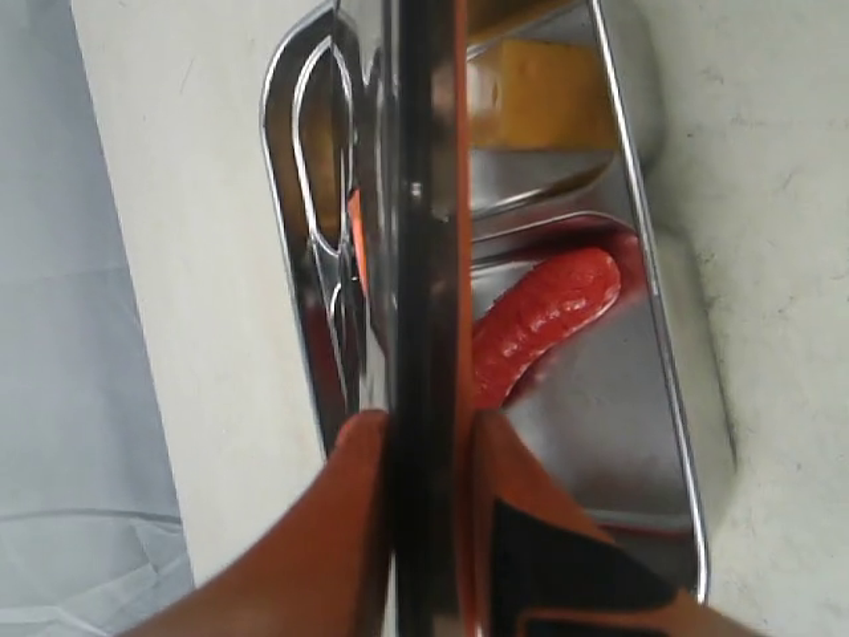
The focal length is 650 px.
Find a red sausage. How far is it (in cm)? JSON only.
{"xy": [573, 285], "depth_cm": 22.4}
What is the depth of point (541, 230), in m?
0.24
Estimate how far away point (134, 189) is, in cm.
46.7
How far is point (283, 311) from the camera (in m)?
0.36
